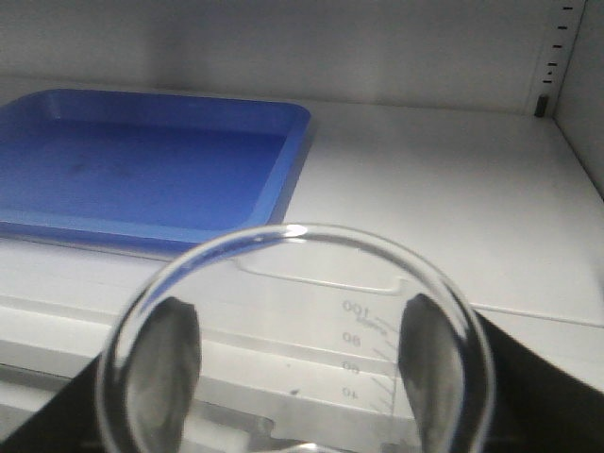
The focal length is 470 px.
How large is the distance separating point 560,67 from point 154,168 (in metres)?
0.458

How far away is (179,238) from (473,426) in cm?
25.0

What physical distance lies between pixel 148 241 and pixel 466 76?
437mm

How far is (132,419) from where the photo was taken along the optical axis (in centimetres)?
8.3

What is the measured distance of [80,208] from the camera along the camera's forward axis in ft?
1.255

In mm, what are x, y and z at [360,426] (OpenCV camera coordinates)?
(27, 100, 221)

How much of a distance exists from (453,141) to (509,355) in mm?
453

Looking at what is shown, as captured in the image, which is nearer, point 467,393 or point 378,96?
point 467,393

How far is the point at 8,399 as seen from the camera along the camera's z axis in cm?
31.2

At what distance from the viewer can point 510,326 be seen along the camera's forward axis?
28.1 centimetres

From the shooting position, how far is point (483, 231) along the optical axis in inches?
14.31

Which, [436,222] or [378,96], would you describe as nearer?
[436,222]

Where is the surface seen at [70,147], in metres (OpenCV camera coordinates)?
(-0.237, -0.066, 0.481)

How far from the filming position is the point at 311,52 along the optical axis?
23.30 inches

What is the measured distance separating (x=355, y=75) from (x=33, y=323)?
0.454 m

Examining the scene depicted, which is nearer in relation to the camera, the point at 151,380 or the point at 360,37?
the point at 151,380

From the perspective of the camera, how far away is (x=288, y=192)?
41.4 cm

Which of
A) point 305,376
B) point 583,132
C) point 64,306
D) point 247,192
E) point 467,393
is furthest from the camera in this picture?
point 583,132

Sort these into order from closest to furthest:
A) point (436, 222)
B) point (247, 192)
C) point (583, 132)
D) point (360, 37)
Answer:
point (436, 222) → point (247, 192) → point (583, 132) → point (360, 37)

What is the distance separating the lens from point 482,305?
295 mm

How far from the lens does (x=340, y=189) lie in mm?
419

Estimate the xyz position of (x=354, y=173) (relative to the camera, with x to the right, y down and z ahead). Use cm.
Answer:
(4.9, -3.7, 44.4)

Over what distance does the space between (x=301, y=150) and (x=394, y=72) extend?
188 mm
